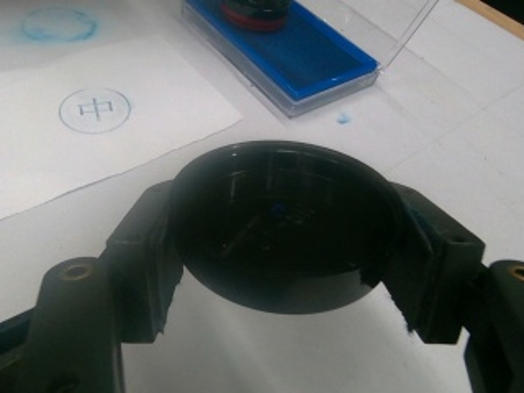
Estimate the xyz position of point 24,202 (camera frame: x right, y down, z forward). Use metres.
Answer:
(-0.112, 0.003, 0.162)

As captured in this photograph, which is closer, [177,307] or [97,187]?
[177,307]

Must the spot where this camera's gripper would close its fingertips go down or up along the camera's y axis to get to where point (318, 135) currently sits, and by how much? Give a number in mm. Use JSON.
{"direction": "up", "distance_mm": 45}

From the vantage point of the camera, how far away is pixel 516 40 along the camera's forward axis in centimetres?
36.9

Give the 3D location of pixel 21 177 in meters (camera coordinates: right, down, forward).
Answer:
(-0.118, -0.009, 0.169)

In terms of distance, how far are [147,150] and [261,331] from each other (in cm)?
11.3

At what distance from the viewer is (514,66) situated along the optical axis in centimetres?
33.5

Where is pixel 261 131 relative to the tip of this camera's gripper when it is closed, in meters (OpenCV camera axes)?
(-0.005, -0.046, 0.107)

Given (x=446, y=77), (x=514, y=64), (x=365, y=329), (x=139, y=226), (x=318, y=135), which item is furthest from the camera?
(x=514, y=64)

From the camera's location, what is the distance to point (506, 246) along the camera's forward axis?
203 millimetres

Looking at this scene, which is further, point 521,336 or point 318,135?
point 318,135

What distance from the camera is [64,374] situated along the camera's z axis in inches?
1.86

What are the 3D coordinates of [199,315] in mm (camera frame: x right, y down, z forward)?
(-26, 50, 148)

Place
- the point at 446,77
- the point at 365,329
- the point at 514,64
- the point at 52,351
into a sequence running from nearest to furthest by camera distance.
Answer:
the point at 52,351 → the point at 365,329 → the point at 446,77 → the point at 514,64

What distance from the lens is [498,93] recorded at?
0.300 meters

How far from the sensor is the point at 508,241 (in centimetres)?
20.6

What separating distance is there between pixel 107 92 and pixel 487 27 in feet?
1.252

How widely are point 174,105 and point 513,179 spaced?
0.225 m

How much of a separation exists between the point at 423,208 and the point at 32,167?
178 millimetres

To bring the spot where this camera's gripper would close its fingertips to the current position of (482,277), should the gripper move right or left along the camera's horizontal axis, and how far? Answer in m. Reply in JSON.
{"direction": "right", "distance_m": 0.039}

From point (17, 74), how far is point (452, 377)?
0.281 metres

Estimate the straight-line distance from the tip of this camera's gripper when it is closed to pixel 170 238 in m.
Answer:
0.038

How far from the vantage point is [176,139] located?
0.663 feet

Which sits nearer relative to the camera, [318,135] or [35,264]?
[35,264]

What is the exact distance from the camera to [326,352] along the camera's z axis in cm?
14.9

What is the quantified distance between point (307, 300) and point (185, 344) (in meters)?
0.079

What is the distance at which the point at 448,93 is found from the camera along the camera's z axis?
0.286 meters
